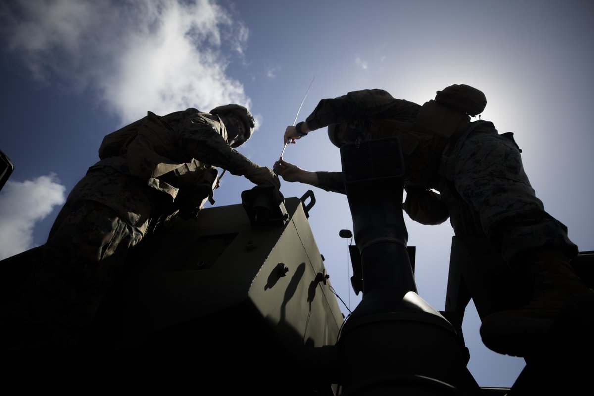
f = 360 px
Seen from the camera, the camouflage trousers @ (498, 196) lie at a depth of 126.5 cm.
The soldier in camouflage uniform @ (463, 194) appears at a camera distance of 143.9 cm.
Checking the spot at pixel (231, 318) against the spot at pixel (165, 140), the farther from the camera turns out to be the spot at pixel (165, 140).
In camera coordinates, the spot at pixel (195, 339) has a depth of 111.2 cm.
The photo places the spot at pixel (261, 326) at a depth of 111.0 cm.
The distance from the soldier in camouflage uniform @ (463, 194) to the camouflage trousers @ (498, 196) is 17.9 cm.
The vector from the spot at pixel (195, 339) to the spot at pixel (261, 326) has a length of 20.7 cm.
